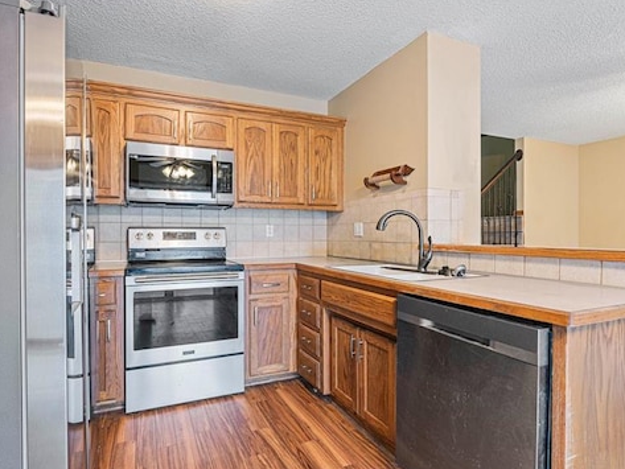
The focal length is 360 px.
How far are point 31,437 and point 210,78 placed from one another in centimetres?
276

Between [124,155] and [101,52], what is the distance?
2.45 ft

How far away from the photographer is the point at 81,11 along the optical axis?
1965 millimetres

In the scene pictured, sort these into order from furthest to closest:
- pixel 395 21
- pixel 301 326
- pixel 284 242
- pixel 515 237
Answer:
pixel 515 237 → pixel 284 242 → pixel 301 326 → pixel 395 21

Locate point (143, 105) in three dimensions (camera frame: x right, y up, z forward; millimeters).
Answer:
(-1235, 940, 2521)

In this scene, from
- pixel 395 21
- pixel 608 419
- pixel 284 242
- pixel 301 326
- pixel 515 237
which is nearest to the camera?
pixel 608 419

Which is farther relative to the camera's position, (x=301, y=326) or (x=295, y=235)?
(x=295, y=235)

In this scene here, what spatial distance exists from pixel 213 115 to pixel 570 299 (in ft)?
8.19

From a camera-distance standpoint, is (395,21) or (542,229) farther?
(542,229)

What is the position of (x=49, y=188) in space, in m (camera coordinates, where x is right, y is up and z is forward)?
(-0.71, 0.13, 0.92)

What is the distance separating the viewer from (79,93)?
1354 millimetres

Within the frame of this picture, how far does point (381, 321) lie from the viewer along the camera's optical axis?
1.78 m

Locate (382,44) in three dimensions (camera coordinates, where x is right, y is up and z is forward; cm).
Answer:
(46, 129, 245)

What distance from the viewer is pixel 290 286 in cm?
268

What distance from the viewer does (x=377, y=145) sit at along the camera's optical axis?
2826mm

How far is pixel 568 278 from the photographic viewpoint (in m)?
1.65

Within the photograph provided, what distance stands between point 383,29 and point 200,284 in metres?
2.01

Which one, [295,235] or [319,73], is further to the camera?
[295,235]

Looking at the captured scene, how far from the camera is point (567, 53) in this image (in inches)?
108

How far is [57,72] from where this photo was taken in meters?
0.95

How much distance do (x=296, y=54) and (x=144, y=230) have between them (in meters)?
1.70

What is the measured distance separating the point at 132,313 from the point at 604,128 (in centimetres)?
592

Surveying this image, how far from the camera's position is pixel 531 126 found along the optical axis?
15.6ft
